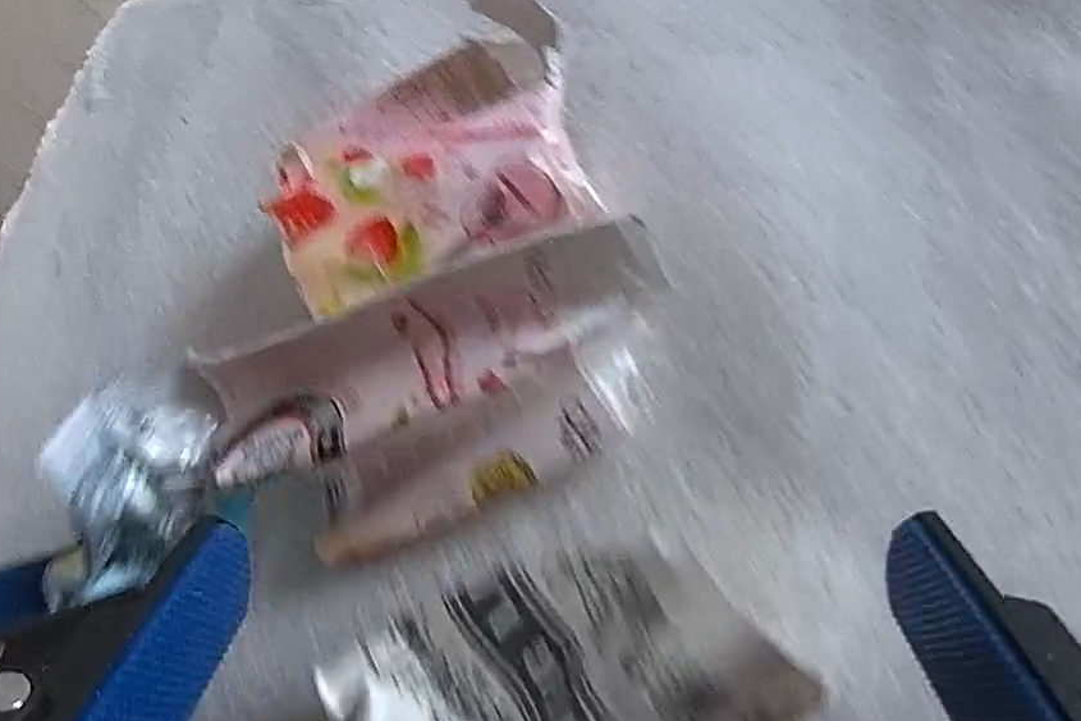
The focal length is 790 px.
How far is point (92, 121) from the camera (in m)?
0.30
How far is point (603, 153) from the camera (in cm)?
20.9
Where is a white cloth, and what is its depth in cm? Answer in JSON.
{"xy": [1047, 227], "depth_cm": 16.4}
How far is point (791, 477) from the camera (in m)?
0.16
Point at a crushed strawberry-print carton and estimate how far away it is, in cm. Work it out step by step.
Pixel: (449, 163)
Endpoints: (272, 197), (562, 92)
Span in the image = sqrt((562 - 272)**2 + (197 - 92)**2) = 308 px
Actual span ~ 7.7 cm
Distance from the camera = focal length * actual span / span in the image = 790 * 7.7 / 308 = 19.8 cm
